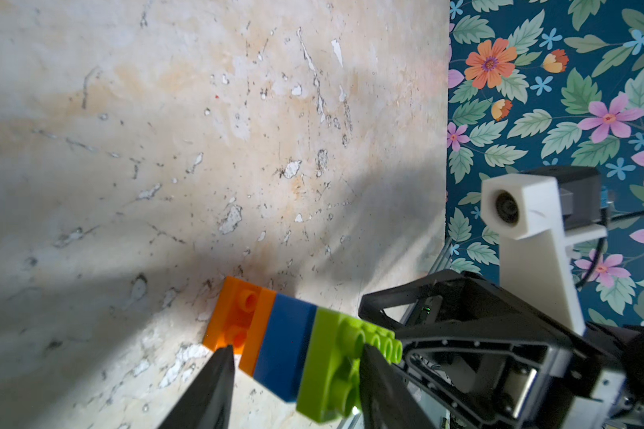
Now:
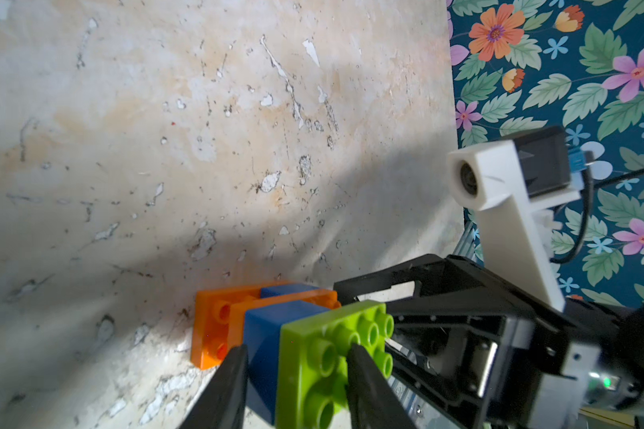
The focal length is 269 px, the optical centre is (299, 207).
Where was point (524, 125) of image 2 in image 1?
[507, 152]
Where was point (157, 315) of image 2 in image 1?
[185, 282]
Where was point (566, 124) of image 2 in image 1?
[543, 156]
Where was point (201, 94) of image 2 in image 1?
[242, 73]
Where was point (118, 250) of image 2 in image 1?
[157, 211]
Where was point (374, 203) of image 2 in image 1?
[375, 205]
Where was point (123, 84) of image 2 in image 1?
[178, 50]
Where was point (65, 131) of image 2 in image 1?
[124, 86]
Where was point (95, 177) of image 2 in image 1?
[145, 136]
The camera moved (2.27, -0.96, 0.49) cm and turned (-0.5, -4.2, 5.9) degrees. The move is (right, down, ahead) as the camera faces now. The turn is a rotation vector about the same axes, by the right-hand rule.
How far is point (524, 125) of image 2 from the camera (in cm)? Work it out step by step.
In image 1: (507, 152)
Lens distortion: small
With the camera's turn undone = (507, 152) rotated by (0.5, 4.2, -5.9) degrees = (533, 123)
Shift in x = 533 - 524 = 9 px, too small to triangulate
Depth by eye ≈ 53.4 cm
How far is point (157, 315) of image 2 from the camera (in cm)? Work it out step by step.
In image 1: (185, 282)
Lens distortion: small
With the camera's turn undone = (185, 282) rotated by (0.5, 4.2, -5.9) degrees = (216, 288)
Shift in x = 216 - 157 = 59 px
Pixels from centre = 216 - 299 = -83 px
Depth = (focal length × move right - pixels from centre × move ahead) / shift = (269 × 2.27 - (-83) × 0.49) / 59 = (610.63 - (-40.67)) / 59 = 651.3 / 59 = 11.0 cm
